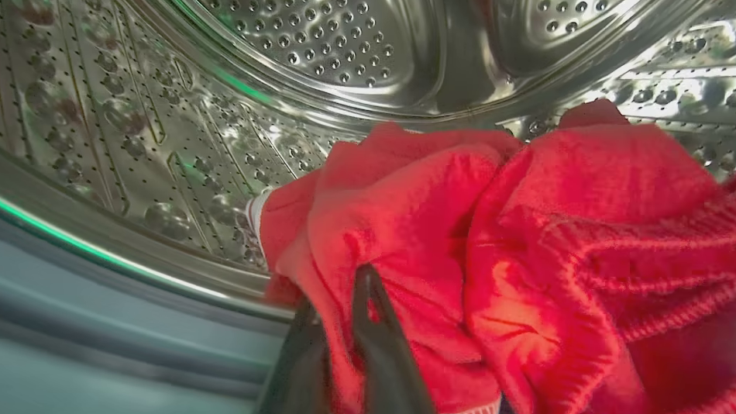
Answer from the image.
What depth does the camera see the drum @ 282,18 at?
34.1 centimetres
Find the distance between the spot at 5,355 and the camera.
9.9 centimetres
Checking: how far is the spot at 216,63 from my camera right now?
36.3 centimetres
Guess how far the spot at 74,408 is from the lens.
10.2 centimetres
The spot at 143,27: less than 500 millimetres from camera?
yes
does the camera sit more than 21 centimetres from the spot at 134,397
no
